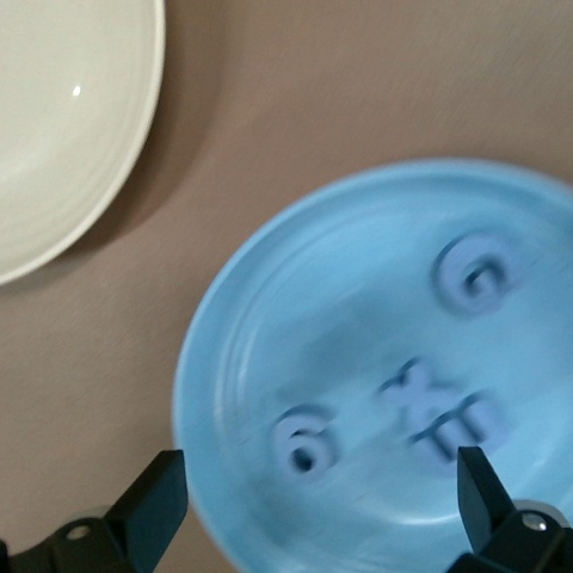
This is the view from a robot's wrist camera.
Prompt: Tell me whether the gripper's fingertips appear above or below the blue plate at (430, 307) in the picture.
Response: Below.

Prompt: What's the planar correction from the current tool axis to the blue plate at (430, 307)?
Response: Right by 43 millimeters, then up by 49 millimeters.

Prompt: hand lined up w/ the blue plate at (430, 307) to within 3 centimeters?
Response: No.

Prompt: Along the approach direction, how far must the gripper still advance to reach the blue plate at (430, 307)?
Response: About 29 millimeters.

